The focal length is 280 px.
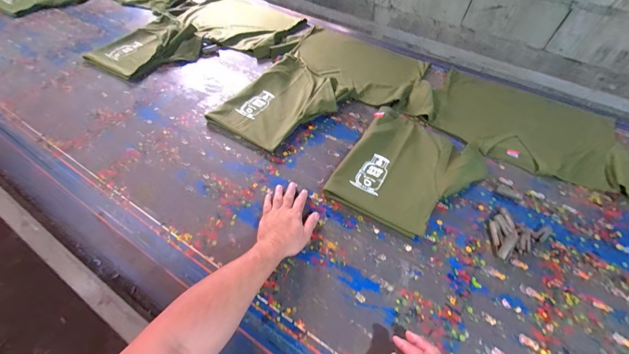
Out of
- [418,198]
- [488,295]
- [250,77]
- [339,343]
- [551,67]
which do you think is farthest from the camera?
[551,67]

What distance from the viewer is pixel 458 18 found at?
1.409 metres

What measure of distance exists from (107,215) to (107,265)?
0.372 feet

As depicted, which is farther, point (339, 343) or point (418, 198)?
point (418, 198)

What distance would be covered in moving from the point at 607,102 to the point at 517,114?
0.356m

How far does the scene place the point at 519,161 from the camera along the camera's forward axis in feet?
2.566

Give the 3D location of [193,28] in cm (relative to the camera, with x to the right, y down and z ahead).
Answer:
(-46.9, -57.5, 108.0)

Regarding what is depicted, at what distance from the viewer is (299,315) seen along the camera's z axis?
53.0cm

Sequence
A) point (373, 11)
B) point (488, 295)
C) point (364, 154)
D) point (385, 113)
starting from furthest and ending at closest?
point (373, 11) > point (385, 113) > point (364, 154) > point (488, 295)

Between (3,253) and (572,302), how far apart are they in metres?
2.324

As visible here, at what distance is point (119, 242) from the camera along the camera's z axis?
1.995ft

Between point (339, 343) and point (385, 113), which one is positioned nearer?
point (339, 343)

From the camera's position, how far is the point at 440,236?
2.089 ft

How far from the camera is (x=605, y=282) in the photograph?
0.584 m

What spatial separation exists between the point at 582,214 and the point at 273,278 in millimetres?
758

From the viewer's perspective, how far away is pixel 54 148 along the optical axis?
75.2 cm

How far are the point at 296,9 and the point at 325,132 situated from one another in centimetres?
92.2

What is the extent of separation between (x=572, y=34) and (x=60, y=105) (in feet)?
6.514

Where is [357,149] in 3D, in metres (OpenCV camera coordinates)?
(0.117, -0.074, 0.763)

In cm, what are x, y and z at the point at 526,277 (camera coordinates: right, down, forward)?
(44.5, 21.1, 58.6)

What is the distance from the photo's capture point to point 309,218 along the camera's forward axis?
0.634m

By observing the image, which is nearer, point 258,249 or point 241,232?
point 258,249

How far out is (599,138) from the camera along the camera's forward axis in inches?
32.07
